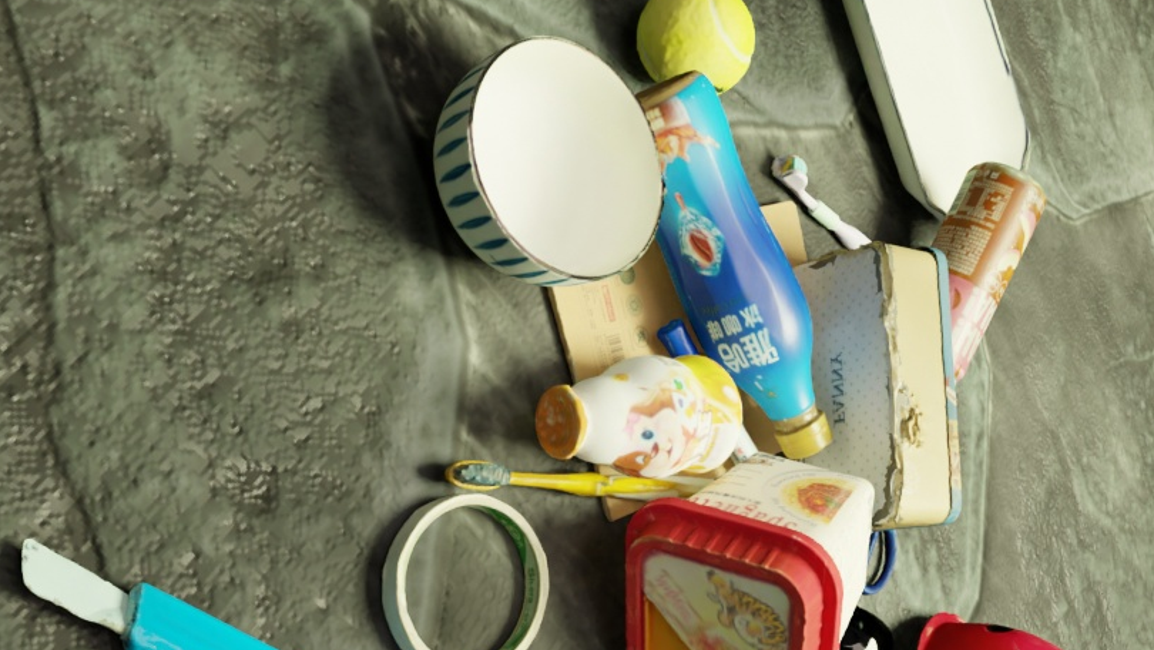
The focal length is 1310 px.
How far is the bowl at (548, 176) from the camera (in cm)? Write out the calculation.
Endpoints: (548, 37), (548, 286)
True size ≈ 12.1 cm
Apparent size = 286 - 37 = 249 px
Depth = focal length * true size / apparent size = 1310 * 12.1 / 249 = 63.7 cm
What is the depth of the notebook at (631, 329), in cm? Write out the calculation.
Endpoints: (561, 341), (808, 257)
True size ≈ 15.0 cm
Apparent size = sqrt((808 - 561)^2 + (341 - 257)^2) = 261 px
Depth = focal length * true size / apparent size = 1310 * 15.0 / 261 = 75.3 cm
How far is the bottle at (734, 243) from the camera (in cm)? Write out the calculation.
Endpoints: (651, 86), (810, 455)
True size ≈ 22.1 cm
Apparent size = sqrt((810 - 651)^2 + (455 - 86)^2) = 402 px
Depth = focal length * true size / apparent size = 1310 * 22.1 / 402 = 72.0 cm
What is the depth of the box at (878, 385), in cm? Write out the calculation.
Endpoints: (872, 242), (894, 529)
True size ≈ 17.1 cm
Apparent size = sqrt((894 - 872)^2 + (529 - 242)^2) = 288 px
Depth = focal length * true size / apparent size = 1310 * 17.1 / 288 = 77.8 cm
